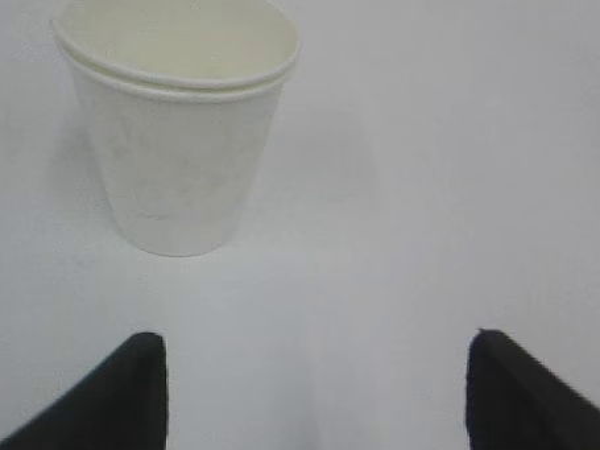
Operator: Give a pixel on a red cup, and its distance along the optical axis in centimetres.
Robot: This image doesn't seem to have a red cup in it.
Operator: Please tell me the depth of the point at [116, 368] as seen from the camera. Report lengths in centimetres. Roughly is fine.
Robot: Around 10 cm.
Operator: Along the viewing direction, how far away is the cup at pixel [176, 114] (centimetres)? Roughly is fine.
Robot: Around 20 cm.
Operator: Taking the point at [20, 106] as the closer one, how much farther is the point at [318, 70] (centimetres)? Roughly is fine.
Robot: Around 6 cm.
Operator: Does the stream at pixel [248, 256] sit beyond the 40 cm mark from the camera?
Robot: I can't tell, because I don't see any stream.
